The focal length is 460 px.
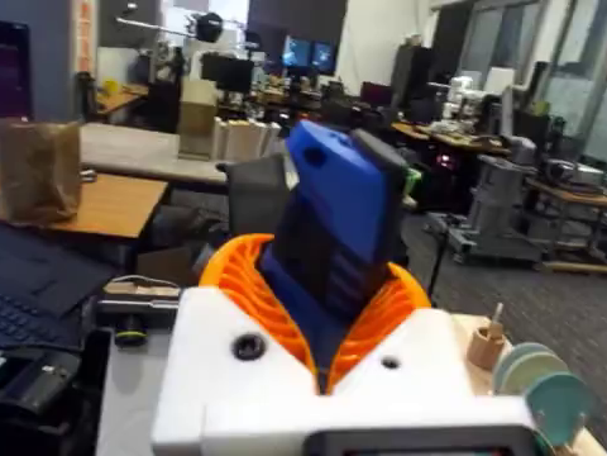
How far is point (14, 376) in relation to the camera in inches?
14.96

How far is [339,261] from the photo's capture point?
169mm

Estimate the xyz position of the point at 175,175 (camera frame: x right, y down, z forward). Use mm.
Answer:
(-582, -240, 2118)

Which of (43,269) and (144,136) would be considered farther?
(144,136)

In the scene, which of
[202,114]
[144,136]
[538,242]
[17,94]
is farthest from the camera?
[538,242]

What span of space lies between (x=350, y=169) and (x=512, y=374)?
0.66m

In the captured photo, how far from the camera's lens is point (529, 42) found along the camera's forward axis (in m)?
5.94

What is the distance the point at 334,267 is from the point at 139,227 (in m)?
1.39

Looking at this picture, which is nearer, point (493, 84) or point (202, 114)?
point (202, 114)

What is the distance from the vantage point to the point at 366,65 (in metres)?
6.51

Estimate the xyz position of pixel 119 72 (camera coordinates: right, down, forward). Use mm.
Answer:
(-2258, -1909, 5719)

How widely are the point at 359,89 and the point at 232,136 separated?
445.7cm

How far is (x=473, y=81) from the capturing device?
619.3 cm

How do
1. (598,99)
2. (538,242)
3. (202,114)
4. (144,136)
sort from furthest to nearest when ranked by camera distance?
(598,99), (538,242), (144,136), (202,114)

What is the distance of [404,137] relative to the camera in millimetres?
5662

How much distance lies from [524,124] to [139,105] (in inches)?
158.24

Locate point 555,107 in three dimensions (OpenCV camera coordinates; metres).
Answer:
(3.277, -1.572, 5.902)

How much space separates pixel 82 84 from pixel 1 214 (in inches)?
74.52

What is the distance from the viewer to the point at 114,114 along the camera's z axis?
4048 millimetres

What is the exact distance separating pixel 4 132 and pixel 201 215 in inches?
70.63

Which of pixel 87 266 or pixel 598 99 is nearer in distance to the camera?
pixel 87 266

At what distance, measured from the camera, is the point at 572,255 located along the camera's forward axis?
4396mm

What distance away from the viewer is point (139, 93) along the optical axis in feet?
16.03
